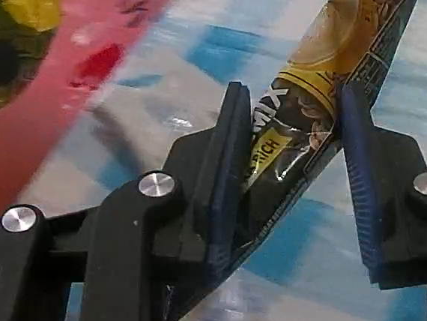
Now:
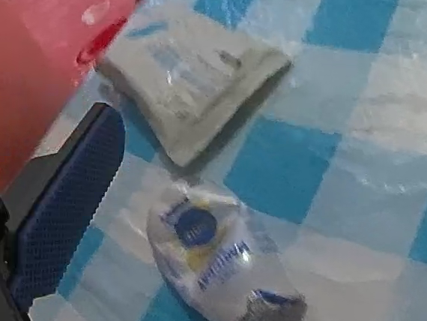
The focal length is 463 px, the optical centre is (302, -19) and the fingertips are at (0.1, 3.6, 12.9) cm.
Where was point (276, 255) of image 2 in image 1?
[261, 315]
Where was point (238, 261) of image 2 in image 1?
[226, 320]
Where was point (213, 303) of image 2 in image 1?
out of view
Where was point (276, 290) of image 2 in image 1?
out of view
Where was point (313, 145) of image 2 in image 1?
[299, 212]
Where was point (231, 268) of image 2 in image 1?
out of view
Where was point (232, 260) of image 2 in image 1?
[220, 318]
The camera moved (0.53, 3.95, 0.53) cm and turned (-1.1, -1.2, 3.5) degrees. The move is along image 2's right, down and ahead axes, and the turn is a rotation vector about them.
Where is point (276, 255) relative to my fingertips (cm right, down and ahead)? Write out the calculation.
Same point in image 1: (261, 315)
Lens distortion: too large to triangulate
Depth by eye ≈ 19.1 cm
Right of the camera ≈ -1.2 cm
Down from the camera ≈ 12.9 cm
From the fingertips = (right, down, depth) − fingertips = (-1.2, 12.9, 19.1) − (0.1, 3.6, 12.9) = (-1.3, 9.3, 6.2) cm
Between the fingers? no
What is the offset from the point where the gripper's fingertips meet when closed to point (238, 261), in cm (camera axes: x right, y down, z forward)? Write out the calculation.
Same point in image 1: (226, 320)
Lens distortion: too large to triangulate
Depth by eye ≈ 18.0 cm
Right of the camera ≈ -2.9 cm
Down from the camera ≈ 12.6 cm
From the fingertips = (right, down, depth) − fingertips = (-2.9, 12.6, 18.0) − (0.1, 3.6, 12.9) = (-3.0, 9.0, 5.1) cm
Between the fingers? no
